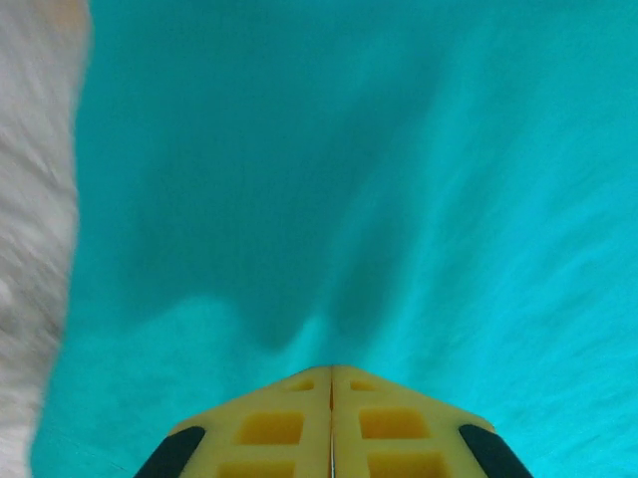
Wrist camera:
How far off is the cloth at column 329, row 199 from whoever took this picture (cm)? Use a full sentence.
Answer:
The cloth at column 329, row 199 appears at a camera distance of 10.0 cm.
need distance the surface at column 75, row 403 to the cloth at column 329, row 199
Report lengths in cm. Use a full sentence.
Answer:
The actual distance between the surface at column 75, row 403 and the cloth at column 329, row 199 is close to 9.6 cm.
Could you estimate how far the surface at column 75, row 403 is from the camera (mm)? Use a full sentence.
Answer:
In this image, the depth of the surface at column 75, row 403 is roughly 114 mm.
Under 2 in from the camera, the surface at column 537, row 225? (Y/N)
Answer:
N
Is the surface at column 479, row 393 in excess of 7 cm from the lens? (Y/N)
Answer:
Y
